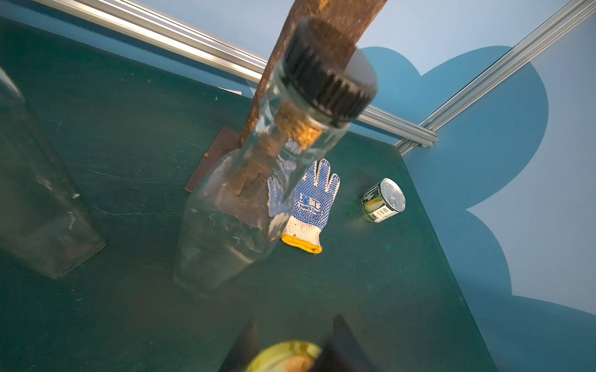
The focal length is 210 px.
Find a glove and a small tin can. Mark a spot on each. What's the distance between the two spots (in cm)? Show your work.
Glove: at (317, 188), depth: about 40.1 cm
Small tin can: at (381, 200), depth: about 41.8 cm
Gap across the image: about 13.3 cm
Depth gap = 41.8 - 40.1 = 1.7 cm
Straight-line distance = sqrt(gap across the image^2 + depth gap^2) = sqrt(13.3^2 + 1.7^2) = 13.4 cm
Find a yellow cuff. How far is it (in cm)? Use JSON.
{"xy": [288, 239], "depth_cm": 32.7}
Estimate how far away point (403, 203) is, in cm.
43.8
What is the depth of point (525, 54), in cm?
45.1
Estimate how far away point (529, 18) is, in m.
0.410
